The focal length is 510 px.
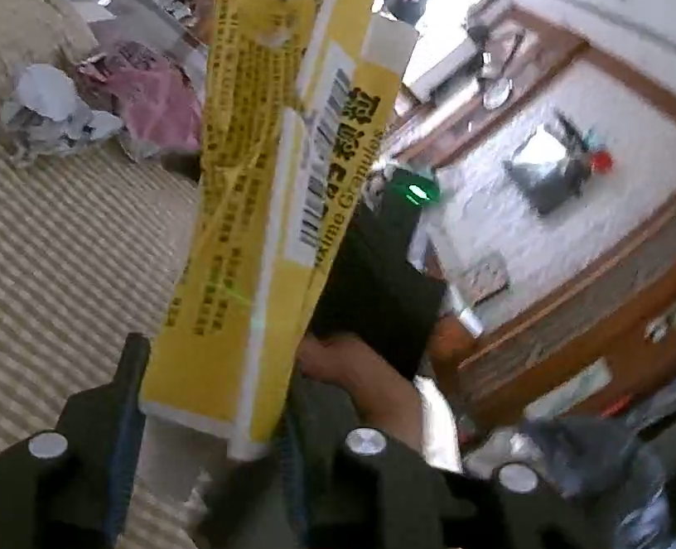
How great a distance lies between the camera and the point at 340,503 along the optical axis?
76 millimetres

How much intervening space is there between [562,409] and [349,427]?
2.712m

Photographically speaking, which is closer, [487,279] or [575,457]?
[575,457]

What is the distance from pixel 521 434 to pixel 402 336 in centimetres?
85.2

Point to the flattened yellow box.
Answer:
(281, 195)

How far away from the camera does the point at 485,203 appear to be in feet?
12.445

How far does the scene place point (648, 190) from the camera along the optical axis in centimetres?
274.1

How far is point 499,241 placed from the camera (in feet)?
11.379

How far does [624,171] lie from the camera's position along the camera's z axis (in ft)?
9.730

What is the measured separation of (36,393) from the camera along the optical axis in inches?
8.21

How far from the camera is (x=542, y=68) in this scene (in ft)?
13.362

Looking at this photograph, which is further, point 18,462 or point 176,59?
point 176,59

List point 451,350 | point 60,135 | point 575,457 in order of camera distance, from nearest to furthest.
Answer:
point 60,135 → point 575,457 → point 451,350

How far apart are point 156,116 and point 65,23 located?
0.469 ft

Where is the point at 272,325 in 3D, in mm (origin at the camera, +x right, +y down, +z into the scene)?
(-12, 10, 96)

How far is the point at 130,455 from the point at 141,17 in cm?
66.1

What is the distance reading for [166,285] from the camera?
0.336 m

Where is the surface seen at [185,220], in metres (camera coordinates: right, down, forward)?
(-0.124, -0.044, 0.400)
